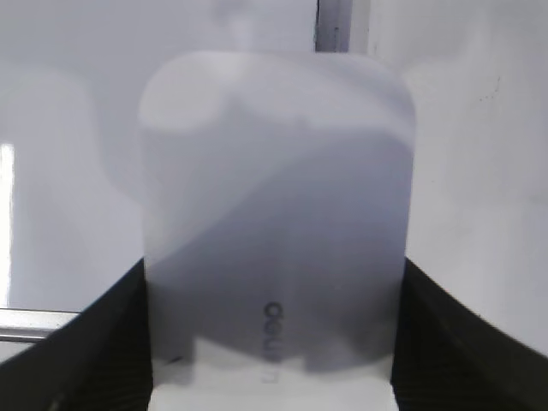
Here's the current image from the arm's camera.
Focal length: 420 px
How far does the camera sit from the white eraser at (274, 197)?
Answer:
4.2 in
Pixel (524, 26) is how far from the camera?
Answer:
9.4 in
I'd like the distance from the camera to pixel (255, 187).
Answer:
4.1 in
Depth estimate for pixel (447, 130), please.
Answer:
9.6 in
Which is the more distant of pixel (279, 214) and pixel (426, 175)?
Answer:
pixel (426, 175)
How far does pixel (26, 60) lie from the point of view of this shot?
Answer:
9.5 in
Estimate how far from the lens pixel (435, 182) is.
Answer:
9.7 in
